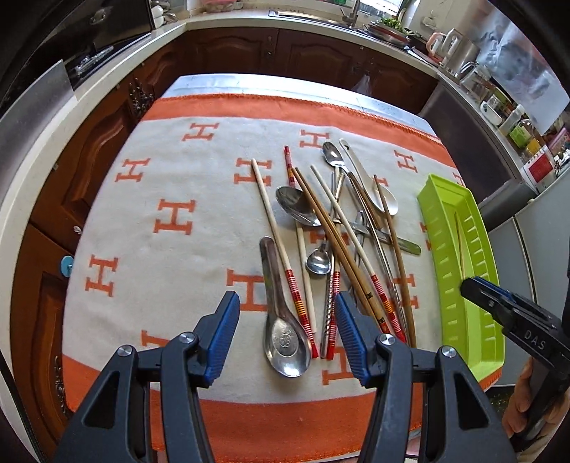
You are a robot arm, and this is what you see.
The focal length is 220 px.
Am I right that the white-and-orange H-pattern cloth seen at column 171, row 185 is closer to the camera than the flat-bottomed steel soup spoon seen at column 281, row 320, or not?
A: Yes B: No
B
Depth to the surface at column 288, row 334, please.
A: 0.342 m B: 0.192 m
B
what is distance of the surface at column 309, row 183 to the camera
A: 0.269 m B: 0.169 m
A
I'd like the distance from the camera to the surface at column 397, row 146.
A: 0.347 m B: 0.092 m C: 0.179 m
A
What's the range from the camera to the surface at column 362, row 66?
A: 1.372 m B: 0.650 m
B
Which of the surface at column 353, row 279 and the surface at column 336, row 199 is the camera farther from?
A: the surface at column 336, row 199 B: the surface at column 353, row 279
A
